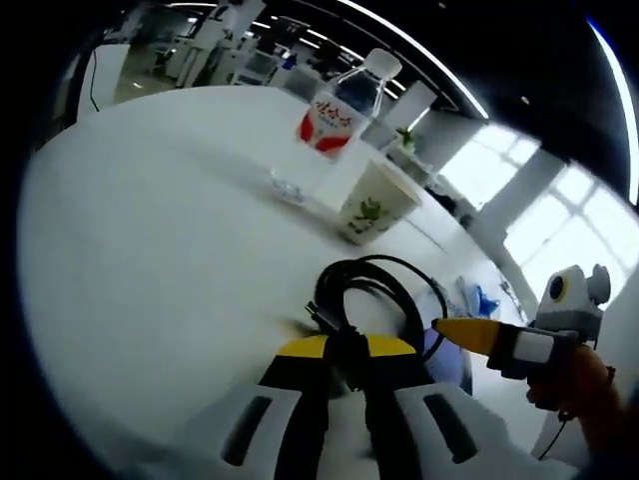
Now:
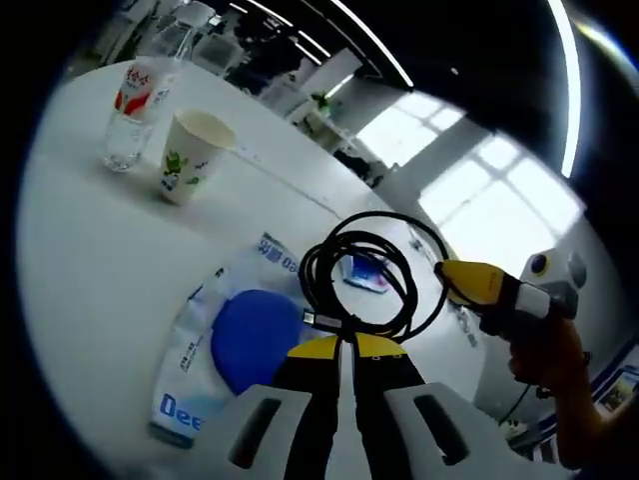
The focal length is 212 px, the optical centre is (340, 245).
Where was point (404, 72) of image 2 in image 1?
[478, 103]
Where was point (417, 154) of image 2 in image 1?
[500, 191]
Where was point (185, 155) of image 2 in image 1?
[386, 206]
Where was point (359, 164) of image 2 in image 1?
[447, 202]
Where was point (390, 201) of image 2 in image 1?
[479, 241]
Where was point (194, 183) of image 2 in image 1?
[383, 230]
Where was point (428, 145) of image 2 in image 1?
[510, 181]
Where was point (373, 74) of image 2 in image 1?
[449, 106]
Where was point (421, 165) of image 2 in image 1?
[504, 202]
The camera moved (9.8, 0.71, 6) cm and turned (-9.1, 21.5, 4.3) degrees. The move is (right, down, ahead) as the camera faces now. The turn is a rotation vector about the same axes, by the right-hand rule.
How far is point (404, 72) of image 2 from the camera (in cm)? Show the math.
Same point in image 1: (478, 103)
Lens distortion: too large to triangulate
Depth ≈ 294.2 cm
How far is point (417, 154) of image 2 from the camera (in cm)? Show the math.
Same point in image 1: (500, 191)
Lens distortion: too large to triangulate
Depth ≈ 294.8 cm
